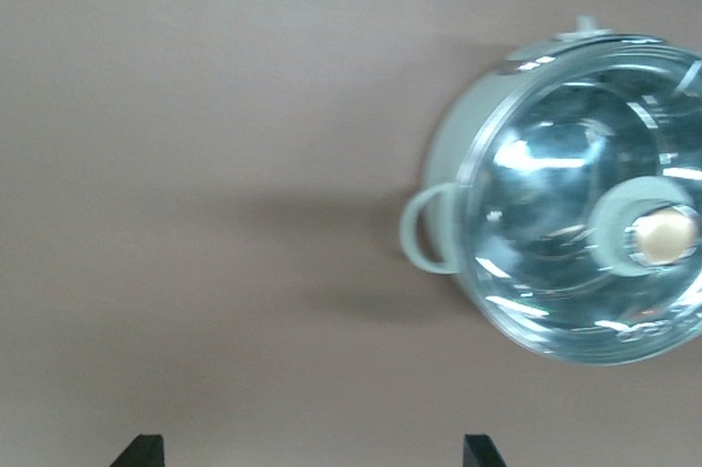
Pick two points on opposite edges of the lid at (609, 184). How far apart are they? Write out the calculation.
Real span ~ 25.4 cm
Opposite edges: (609, 37), (609, 362)
Apparent span = 362 - 37 = 325 px
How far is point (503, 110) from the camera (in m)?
0.357
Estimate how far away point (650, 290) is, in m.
0.430
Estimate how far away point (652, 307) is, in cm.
42.9
